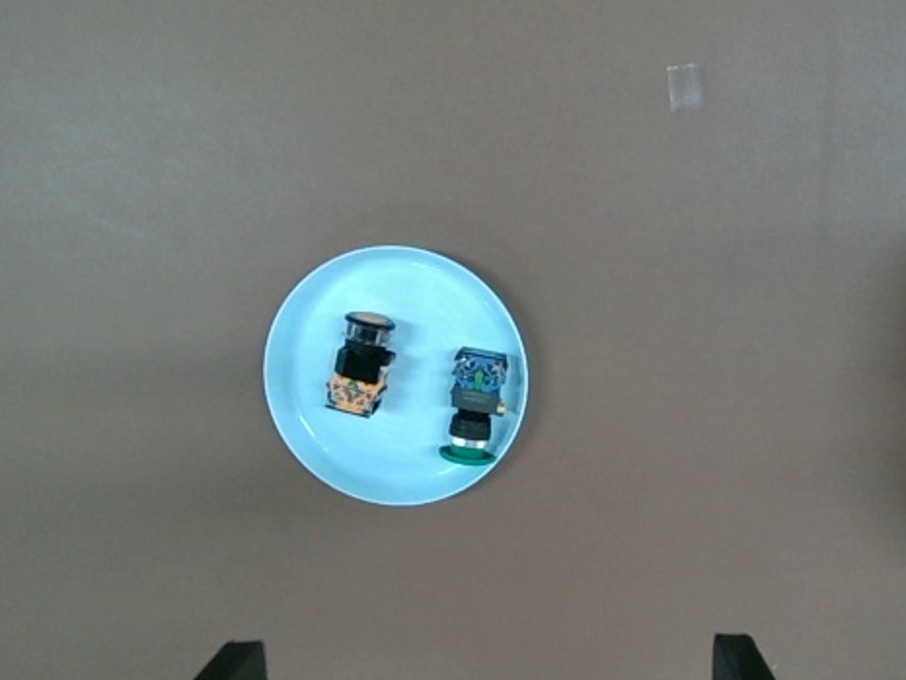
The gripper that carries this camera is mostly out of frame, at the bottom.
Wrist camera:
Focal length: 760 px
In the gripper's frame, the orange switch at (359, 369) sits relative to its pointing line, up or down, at 30 millimetres up.
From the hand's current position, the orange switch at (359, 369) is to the left.
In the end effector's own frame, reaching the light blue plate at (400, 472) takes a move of 93 millimetres left, 48 millimetres down and 382 millimetres forward.
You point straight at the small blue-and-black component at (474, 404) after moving 36 millimetres left and 6 millimetres up.
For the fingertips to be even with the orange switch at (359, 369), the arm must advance 349 millimetres.
